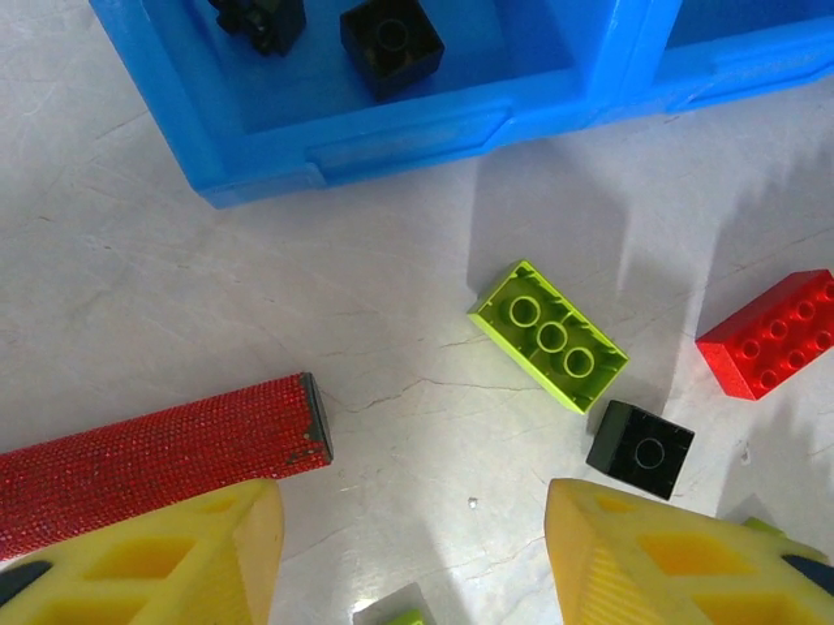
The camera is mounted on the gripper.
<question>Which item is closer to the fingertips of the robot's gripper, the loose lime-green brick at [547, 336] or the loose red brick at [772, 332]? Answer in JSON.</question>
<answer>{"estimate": "loose lime-green brick"}</answer>
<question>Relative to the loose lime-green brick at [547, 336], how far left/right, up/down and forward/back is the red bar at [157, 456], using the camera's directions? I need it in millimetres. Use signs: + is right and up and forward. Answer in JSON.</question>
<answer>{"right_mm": -150, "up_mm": -42, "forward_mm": -37}</answer>
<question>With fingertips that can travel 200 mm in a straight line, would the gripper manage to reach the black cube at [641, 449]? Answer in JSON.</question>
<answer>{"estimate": true}</answer>
